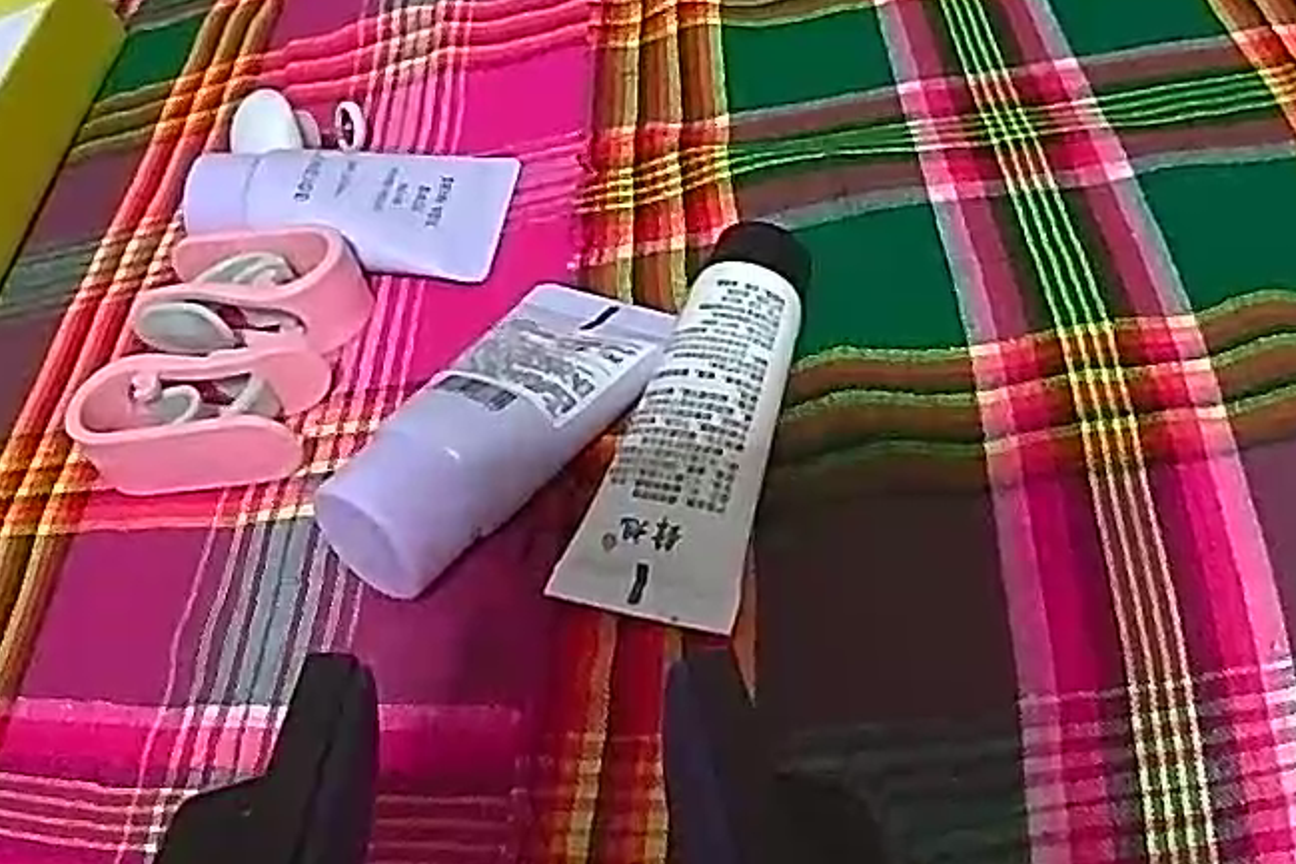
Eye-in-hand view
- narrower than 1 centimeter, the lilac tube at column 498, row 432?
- No
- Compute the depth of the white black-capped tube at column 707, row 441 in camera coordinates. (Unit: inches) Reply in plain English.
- The camera sees the white black-capped tube at column 707, row 441 at a depth of 7.2 inches.
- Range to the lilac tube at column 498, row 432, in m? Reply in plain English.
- The lilac tube at column 498, row 432 sits 0.187 meters from the camera.
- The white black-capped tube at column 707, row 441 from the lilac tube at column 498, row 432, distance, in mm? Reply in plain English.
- The white black-capped tube at column 707, row 441 and the lilac tube at column 498, row 432 sit about 32 millimeters from each other.
